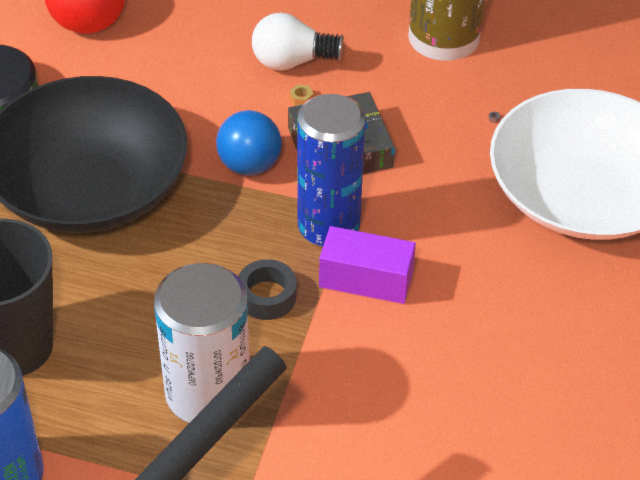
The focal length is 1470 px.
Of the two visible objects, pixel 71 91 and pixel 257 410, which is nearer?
pixel 257 410

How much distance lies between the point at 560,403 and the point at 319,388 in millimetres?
187

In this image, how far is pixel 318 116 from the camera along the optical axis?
1149mm

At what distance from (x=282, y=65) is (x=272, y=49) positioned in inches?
0.77

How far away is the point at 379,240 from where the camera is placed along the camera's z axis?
3.915 ft

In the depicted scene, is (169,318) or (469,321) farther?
(469,321)

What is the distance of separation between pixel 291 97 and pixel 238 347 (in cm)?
35.5

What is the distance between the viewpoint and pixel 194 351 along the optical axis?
104.3cm

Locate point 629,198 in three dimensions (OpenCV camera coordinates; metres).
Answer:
(0.268, -0.036, 1.273)

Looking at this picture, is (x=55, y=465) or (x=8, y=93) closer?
(x=55, y=465)

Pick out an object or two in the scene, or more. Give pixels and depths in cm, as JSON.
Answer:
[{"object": "bulb", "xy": [292, 42], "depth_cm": 134.4}, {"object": "bowl", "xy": [573, 162], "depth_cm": 130.1}]

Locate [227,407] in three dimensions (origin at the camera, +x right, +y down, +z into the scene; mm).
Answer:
(-61, 110, 969)

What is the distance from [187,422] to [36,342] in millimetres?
131

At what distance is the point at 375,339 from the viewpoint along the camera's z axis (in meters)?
1.18

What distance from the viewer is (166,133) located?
1.28 m

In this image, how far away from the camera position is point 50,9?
1380 millimetres

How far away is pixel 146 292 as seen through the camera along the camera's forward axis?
1.20 meters

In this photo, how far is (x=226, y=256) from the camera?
4.036ft
